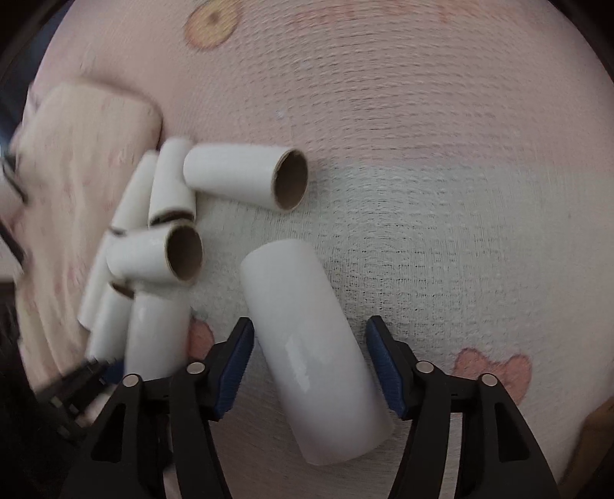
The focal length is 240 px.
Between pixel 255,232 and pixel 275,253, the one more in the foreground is pixel 275,253.
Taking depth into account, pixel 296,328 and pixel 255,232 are 100 mm apart.
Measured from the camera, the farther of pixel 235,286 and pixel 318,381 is pixel 235,286.
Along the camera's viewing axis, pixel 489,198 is 128 mm out.
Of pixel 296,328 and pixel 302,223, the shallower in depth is pixel 296,328.
